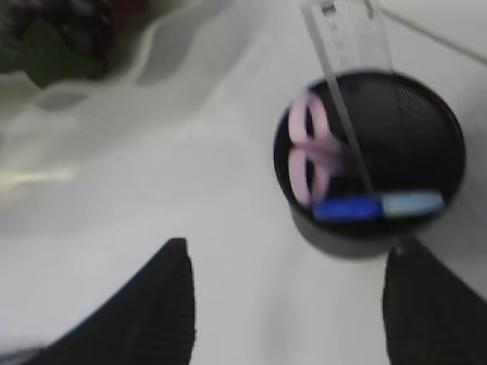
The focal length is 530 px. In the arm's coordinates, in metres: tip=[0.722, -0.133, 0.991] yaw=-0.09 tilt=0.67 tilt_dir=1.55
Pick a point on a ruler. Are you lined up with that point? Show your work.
Ruler: at (341, 45)
Where the gripper would land if lowered vertically: (299, 264)
Error right in the picture ≈ 0.021 m
Error up in the picture ≈ 0.087 m
Picture right, in the arm's axes = (cos(yaw), sin(yaw)) = (cos(-0.09), sin(-0.09)) = (0.996, -0.090)
Picture up, in the arm's axes = (-sin(yaw), cos(yaw)) = (0.090, 0.996)
Move = error right × picture right + error up × picture up = 0.021 × (0.996, -0.090) + 0.087 × (0.090, 0.996) = (0.029, 0.085) m
Goal = tip + move = (0.722, -0.133) + (0.029, 0.085) = (0.751, -0.048) m
Length of the move = √(0.029² + 0.085²) = 0.090 m
Lined up (within 0.02 m)? 0.090 ≥ 0.02, so no
